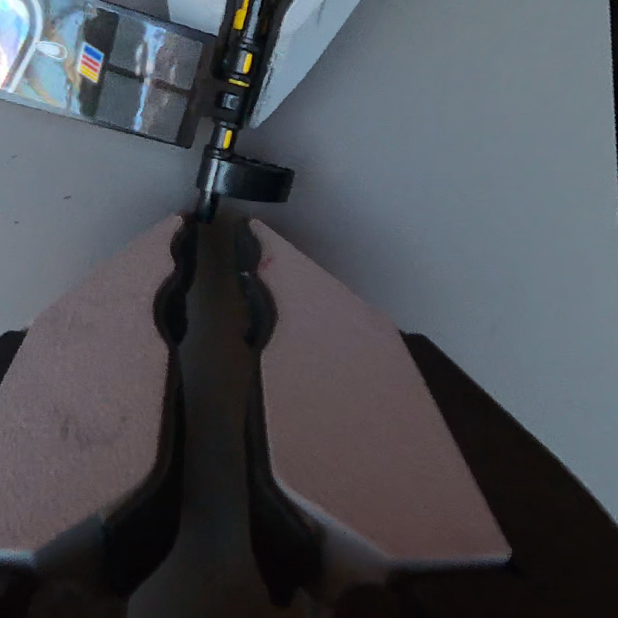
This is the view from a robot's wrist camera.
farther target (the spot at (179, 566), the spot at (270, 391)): The spot at (179, 566).
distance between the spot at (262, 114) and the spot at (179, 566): 11 cm.
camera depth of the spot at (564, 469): 8 cm.
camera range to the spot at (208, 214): 14 cm.
